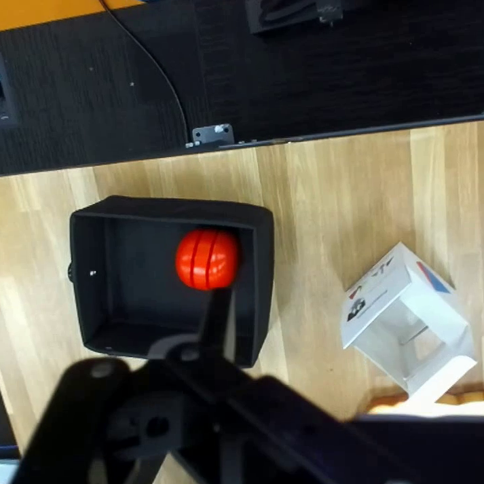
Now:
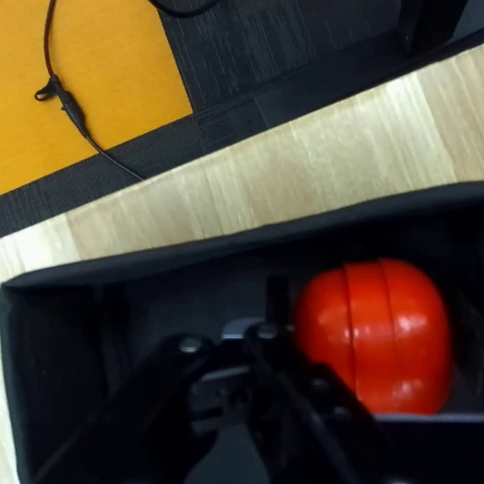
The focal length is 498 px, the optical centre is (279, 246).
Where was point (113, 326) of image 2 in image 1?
[109, 223]
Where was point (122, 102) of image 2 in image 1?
out of view
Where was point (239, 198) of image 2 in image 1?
[171, 181]
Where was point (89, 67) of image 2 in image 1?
out of view
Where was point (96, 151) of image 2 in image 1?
[103, 8]
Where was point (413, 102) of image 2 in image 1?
[251, 160]
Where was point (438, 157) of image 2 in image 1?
[256, 185]
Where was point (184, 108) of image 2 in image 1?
out of view
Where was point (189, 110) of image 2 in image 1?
out of view
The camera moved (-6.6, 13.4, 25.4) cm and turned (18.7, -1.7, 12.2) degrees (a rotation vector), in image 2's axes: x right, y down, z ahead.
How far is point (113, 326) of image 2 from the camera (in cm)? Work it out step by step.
Same point in image 1: (109, 223)
Lens distortion: small
With the camera's turn undone = (109, 223) rotated by (-18.7, 1.7, -12.2) degrees = (134, 425)
Parallax in y = 425 - 326 = 99 px
Pixels from centre = 425 - 246 = 179 px
Depth = (focal length × move down - pixels from centre × move ahead) / parallax = (498 × 13.4 - 179 × 25.4) / 99 = (6673.2 - 4546.6) / 99 = 2126.6 / 99 = 21.5 cm
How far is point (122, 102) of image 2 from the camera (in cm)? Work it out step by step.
Same point in image 1: out of view, so can't triangulate
Depth by eye ≈ 98.4 cm
